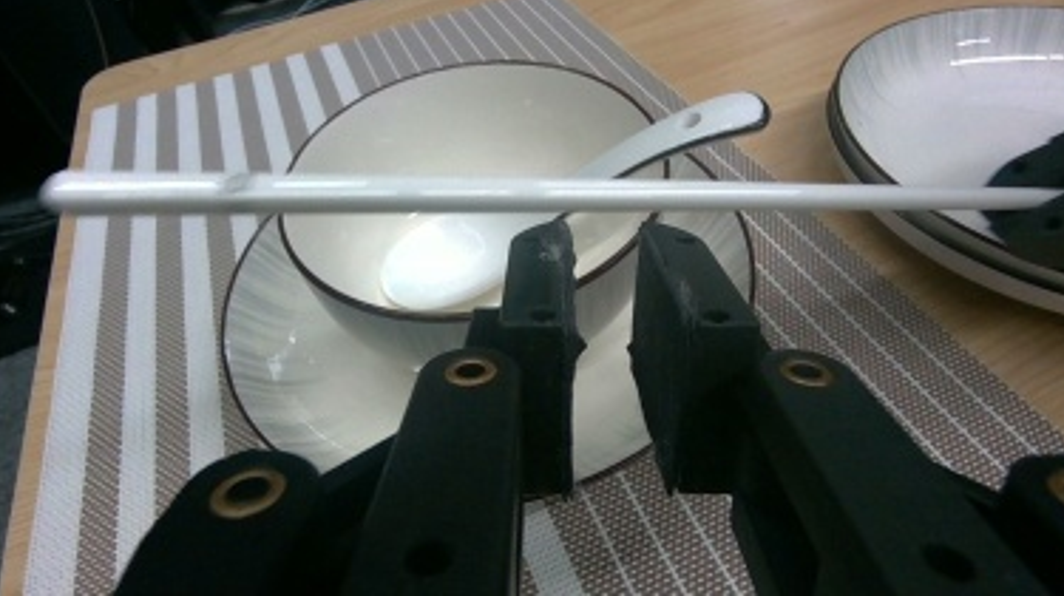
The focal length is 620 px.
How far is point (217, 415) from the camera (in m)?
0.216
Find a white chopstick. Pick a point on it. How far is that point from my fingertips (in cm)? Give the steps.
Where the fingertips would meet: pixel (597, 297), depth ≈ 11.4 cm
White chopstick: pixel (512, 194), depth ≈ 11.2 cm
Ahead = object depth - fingertip depth = 11.2 - 11.4 = -0.2 cm
Right of the fingertips ≈ -1.6 cm
Down from the fingertips ≈ -1.9 cm
Distance = √(ahead² + right² + down²) = √((-0.2)² + (-1.6)² + (-1.9)²) = 2.5 cm
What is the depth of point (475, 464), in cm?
5.7
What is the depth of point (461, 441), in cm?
6.0
